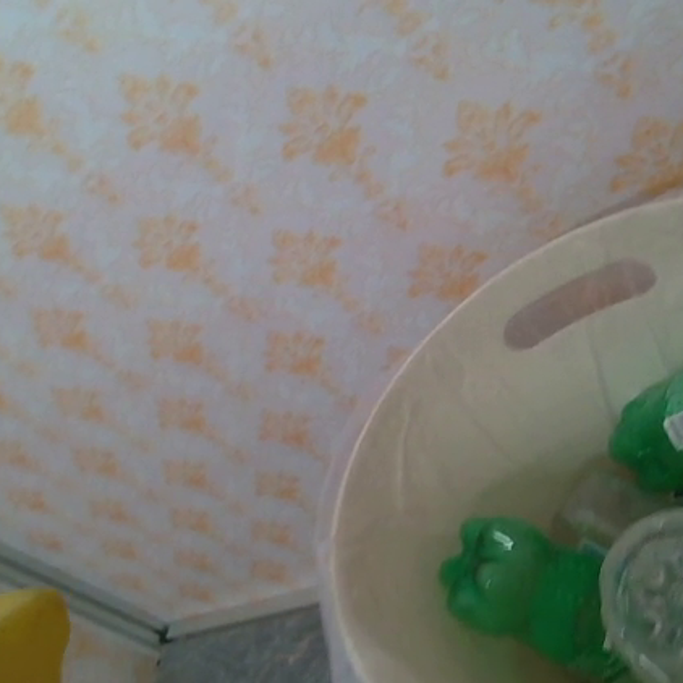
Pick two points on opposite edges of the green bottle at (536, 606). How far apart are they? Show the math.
True size ≈ 5.3 cm
Opposite edges: (522, 639), (563, 547)
Apparent size = √((563 − 522)² + (639 − 547)²) = 101 px
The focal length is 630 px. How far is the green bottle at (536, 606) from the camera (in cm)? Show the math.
Distance = focal length × true size ÷ apparent size = 630 × 5.3 ÷ 101 = 33.1 cm
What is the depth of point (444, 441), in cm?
37.6
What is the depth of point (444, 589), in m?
0.34
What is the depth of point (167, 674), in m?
0.83
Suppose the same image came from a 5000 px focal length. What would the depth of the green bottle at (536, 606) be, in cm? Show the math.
Distance = focal length × true size ÷ apparent size = 5000 × 5.3 ÷ 101 = 262.4 cm
